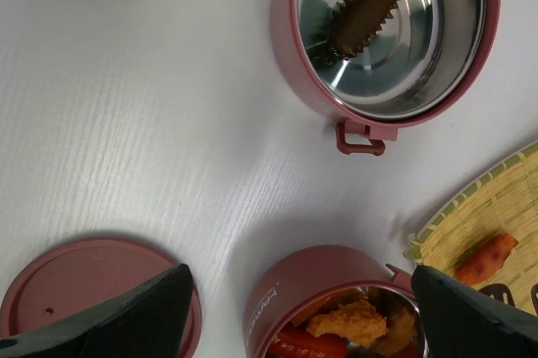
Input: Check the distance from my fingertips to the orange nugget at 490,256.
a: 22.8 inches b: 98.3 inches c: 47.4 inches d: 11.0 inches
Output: d
